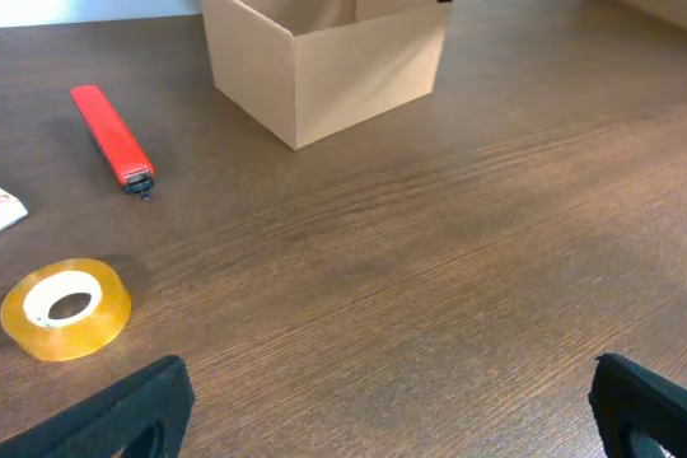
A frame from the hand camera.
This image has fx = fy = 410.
To center on the box at [323, 61], the arm must translate left.
Measured left/right from the fingertips, the tape roll sits 0.173 m to the left.
The axial distance from the jaws to the tape roll is 0.091 m.
Along the camera's viewing axis, the box at [323, 61] is 0.337 m out.
